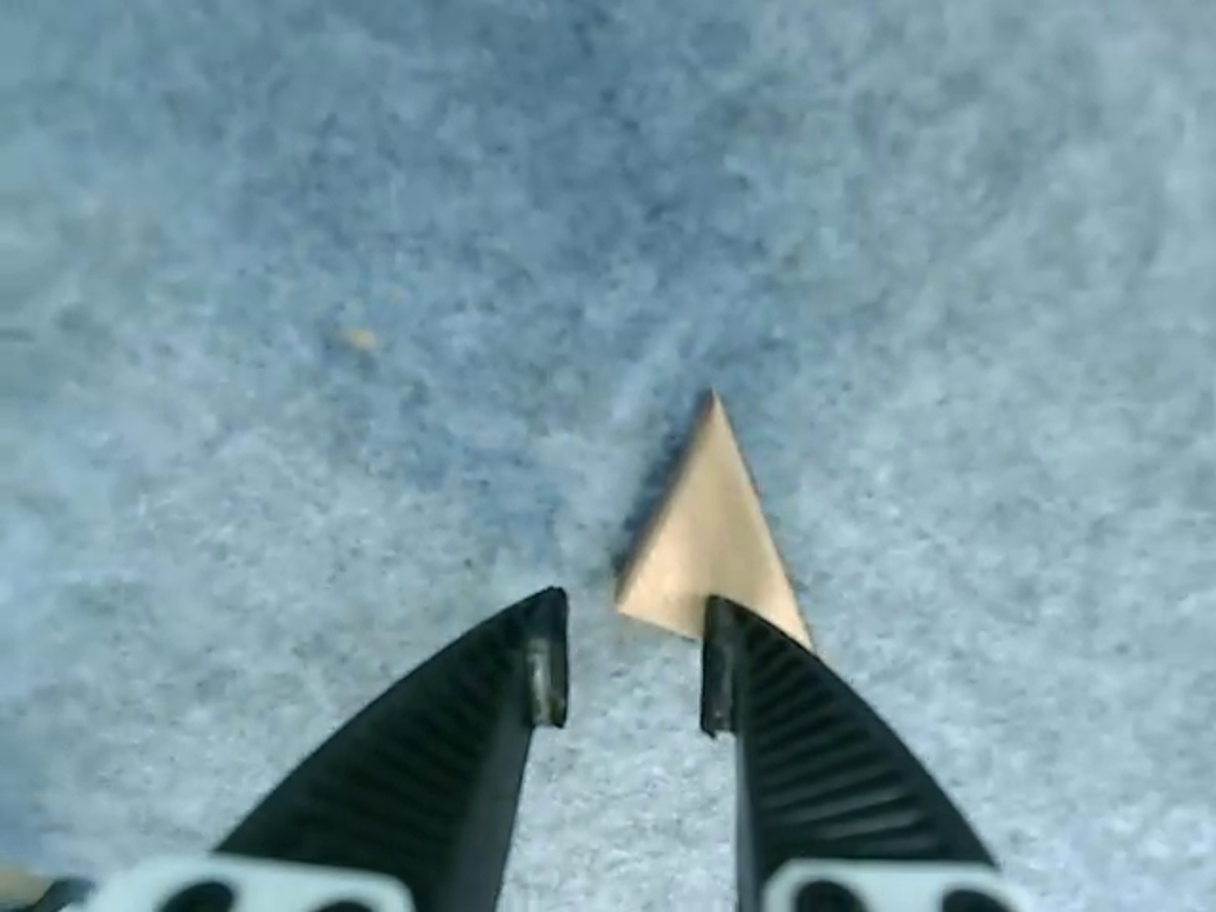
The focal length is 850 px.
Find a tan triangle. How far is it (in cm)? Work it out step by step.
Location: (707, 531)
Endpoints: (620, 572), (764, 518)
Apparent size = √((764 - 620)² + (572 - 518)²) = 154 px
Physical size ≈ 2.3 cm
Depth = focal length · physical size / apparent size = 850 · 2.3 / 154 = 12.7 cm
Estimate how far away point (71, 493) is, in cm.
12.7
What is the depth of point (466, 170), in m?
0.10
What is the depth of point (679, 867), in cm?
15.3
